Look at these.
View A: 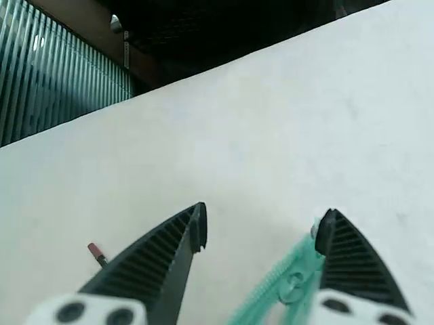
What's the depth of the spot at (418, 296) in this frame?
From the look of it, the spot at (418, 296) is 26.6 cm from the camera.

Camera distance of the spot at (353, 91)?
The depth of the spot at (353, 91) is 33.0 cm.

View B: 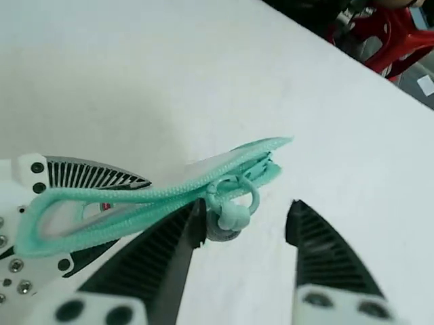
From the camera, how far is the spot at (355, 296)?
The scene depth at the spot at (355, 296) is 7.6 cm.

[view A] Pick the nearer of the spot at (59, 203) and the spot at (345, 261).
Between the spot at (345, 261) and the spot at (59, 203), the nearer to the camera turns out to be the spot at (345, 261).

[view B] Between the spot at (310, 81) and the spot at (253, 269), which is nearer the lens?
Looking at the spot at (253, 269) and the spot at (310, 81), the camera sits closer to the spot at (253, 269).

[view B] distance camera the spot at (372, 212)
The camera's distance to the spot at (372, 212) comes out to 40.3 cm.

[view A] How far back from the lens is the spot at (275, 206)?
Measured from the camera, the spot at (275, 206) is 32.6 cm away.

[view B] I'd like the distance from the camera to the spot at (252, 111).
From where the picture was taken, the spot at (252, 111) is about 37.8 cm away.

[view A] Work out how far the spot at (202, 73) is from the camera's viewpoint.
From the look of it, the spot at (202, 73) is 40.7 cm from the camera.

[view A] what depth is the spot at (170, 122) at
Relative to the camera, the spot at (170, 122) sits at a depth of 40.3 cm.

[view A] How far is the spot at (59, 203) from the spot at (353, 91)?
The straight-line distance between the spot at (59, 203) and the spot at (353, 91) is 40.8 cm.

